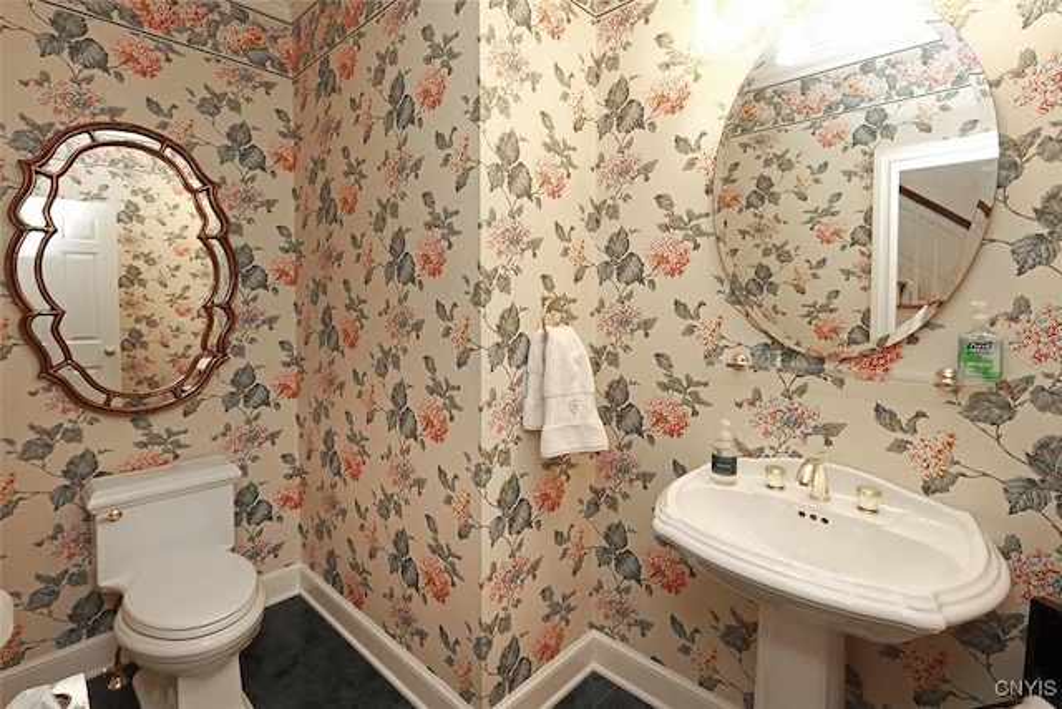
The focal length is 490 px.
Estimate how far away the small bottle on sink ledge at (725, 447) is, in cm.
131.8
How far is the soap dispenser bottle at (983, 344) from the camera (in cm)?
103.6
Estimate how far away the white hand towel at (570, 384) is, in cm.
145.3
